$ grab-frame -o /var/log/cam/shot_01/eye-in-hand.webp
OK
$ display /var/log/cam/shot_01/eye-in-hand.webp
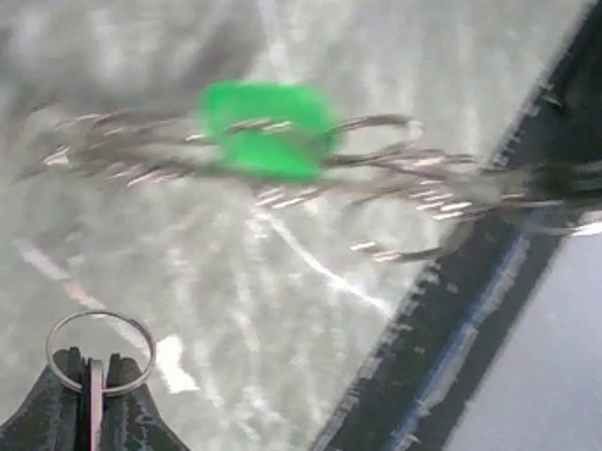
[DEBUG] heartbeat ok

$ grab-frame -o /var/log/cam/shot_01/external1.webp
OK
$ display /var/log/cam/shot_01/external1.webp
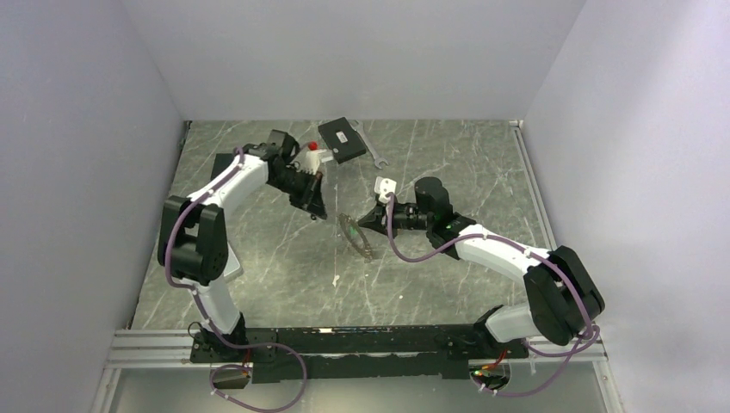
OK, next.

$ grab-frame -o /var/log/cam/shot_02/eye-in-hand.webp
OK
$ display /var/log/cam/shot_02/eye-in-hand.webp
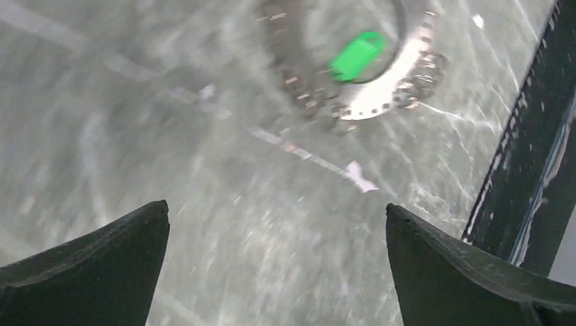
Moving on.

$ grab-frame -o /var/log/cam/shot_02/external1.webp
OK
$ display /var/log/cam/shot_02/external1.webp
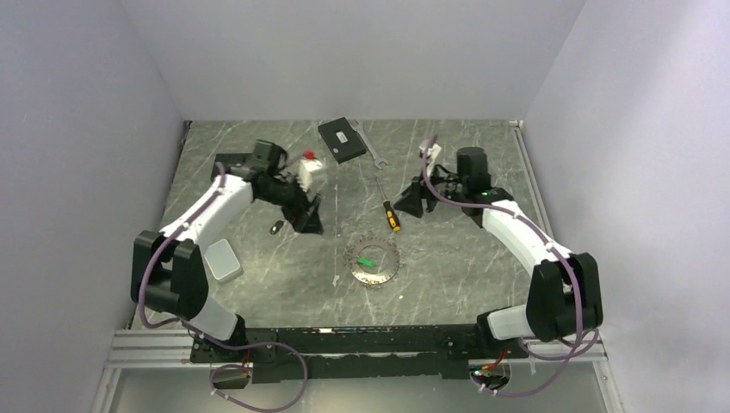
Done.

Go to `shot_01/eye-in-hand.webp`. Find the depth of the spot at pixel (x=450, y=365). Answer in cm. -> 48.2
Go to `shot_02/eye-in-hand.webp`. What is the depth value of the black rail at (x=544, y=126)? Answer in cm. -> 37.3
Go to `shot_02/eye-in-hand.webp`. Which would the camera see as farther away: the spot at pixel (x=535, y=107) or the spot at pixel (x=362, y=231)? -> spot at pixel (x=535, y=107)
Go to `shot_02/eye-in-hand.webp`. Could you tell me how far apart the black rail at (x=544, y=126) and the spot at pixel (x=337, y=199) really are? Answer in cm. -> 22.9
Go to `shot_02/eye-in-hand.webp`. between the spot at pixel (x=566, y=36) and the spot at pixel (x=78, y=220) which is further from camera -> spot at pixel (x=566, y=36)
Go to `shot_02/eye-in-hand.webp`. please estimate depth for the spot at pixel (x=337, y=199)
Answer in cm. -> 30.5
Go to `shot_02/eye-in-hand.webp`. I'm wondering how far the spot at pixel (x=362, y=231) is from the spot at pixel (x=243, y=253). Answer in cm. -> 9.9
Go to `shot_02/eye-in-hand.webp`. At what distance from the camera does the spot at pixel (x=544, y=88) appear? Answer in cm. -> 37.0
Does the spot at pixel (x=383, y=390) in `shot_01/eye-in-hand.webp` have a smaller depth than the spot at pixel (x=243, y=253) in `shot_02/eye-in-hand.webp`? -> no
